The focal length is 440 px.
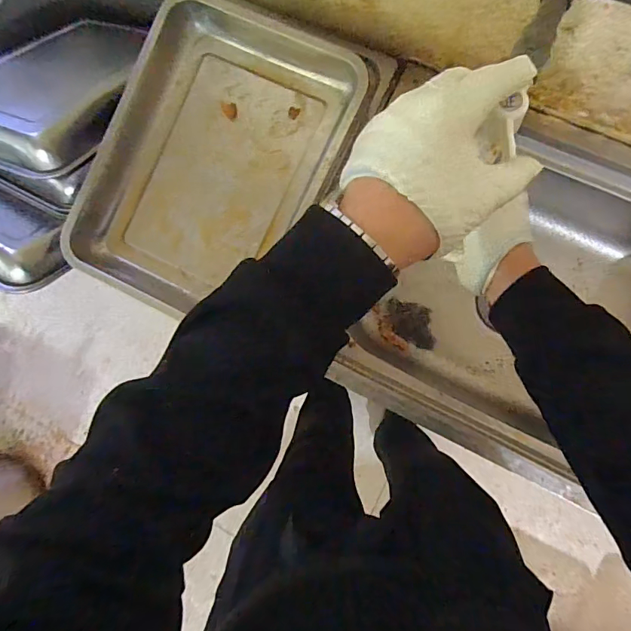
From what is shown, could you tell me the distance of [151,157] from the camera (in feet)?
1.957

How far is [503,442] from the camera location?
23.43 inches

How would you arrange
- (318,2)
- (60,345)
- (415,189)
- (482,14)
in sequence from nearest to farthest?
(415,189) → (482,14) → (318,2) → (60,345)

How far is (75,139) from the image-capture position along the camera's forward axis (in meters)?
0.592

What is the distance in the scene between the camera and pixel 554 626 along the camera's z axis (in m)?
1.235

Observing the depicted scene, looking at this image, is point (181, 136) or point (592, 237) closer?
point (181, 136)

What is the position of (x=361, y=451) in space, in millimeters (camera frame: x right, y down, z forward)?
(139, 401, 1332)

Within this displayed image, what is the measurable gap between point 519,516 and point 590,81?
120.5 centimetres

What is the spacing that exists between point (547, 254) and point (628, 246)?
11.7cm

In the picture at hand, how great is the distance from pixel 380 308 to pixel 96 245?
459mm

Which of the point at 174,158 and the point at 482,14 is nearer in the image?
the point at 482,14

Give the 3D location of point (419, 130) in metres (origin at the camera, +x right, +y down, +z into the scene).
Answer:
(0.056, -0.100, 0.228)

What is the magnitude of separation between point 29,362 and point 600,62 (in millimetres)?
1707

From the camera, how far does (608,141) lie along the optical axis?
21.75 inches

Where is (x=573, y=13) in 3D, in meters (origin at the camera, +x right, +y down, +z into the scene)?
(0.246, -0.288, 0.393)

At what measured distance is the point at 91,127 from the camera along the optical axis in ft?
1.975

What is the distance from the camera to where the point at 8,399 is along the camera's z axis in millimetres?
1524

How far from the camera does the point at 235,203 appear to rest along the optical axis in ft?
1.980

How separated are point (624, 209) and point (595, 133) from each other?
183mm

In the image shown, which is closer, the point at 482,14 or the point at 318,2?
the point at 482,14

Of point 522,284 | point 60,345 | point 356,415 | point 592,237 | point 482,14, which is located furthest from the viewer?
point 60,345

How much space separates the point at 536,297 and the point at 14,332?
65.43 inches

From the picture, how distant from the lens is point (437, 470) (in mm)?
866
